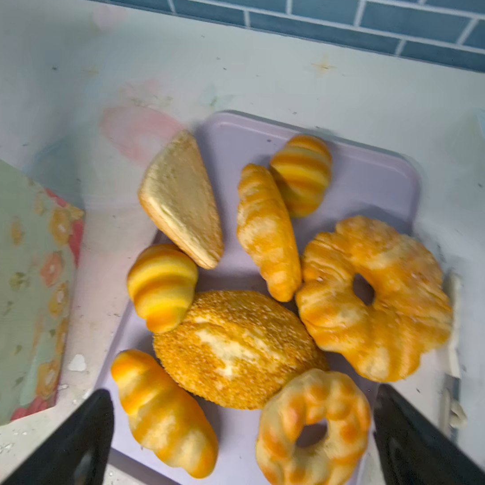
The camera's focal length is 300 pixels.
If the goal is to get the lilac tray located at <374, 189> farther from the photo's vertical midline, should I tap its left or right side?

left

Is the gripper's left side, from the camera's view, the side facing the croissant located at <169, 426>?

yes

